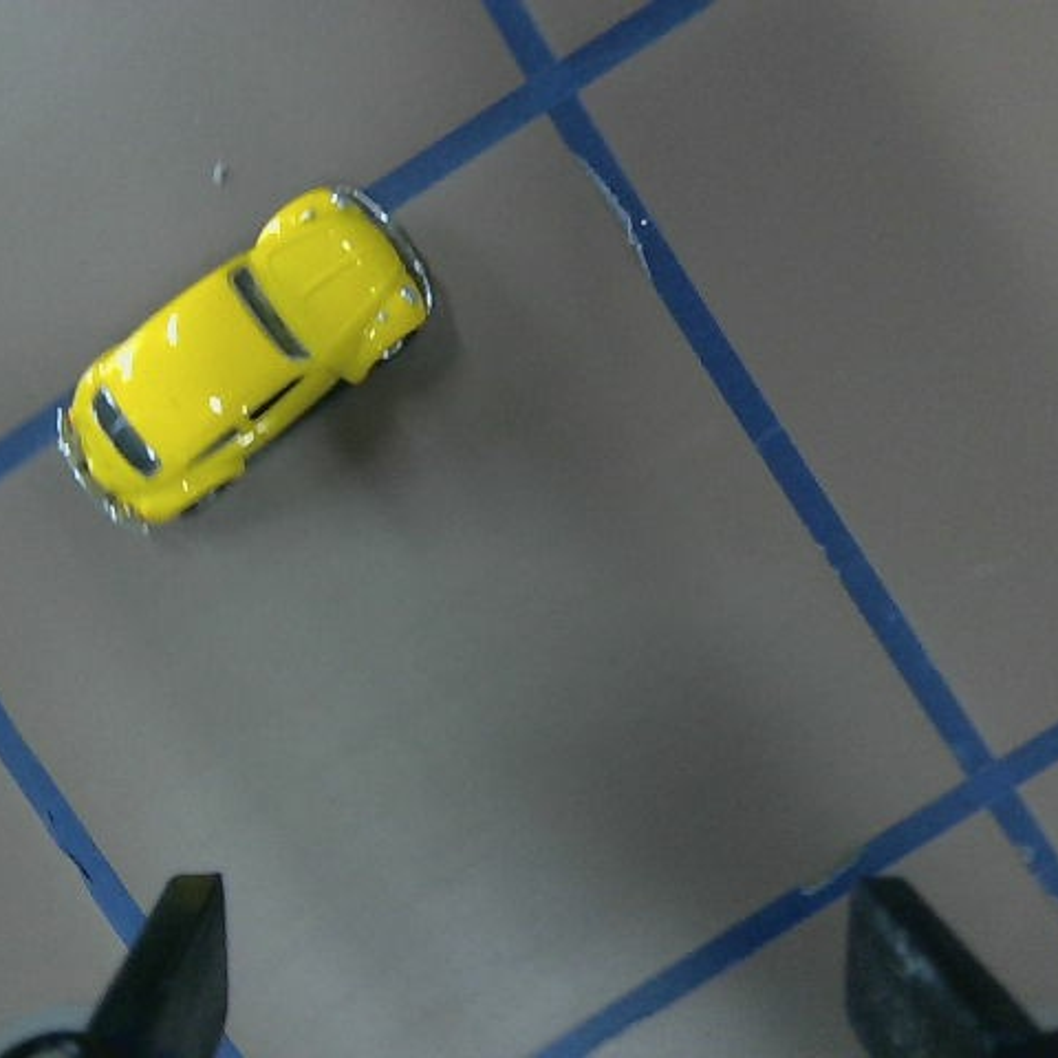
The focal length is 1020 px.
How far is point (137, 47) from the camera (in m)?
0.299
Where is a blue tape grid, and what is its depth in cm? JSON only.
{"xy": [556, 82], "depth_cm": 29.5}
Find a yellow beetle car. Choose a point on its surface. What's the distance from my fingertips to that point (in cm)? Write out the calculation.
Where the fingertips would meet: at (530, 899), depth ~ 16.0 cm
Yellow beetle car: at (168, 417), depth ~ 26.8 cm
Ahead = object depth - fingertip depth = 26.8 - 16.0 = 10.8 cm
Right of the fingertips ~ -8.6 cm
Down from the fingertips ~ -8.8 cm
Distance = sqrt(ahead**2 + right**2 + down**2) = sqrt(10.8**2 + (-8.6)**2 + (-8.8)**2) = 16.4 cm
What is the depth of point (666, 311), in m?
0.298
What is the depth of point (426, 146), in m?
0.298
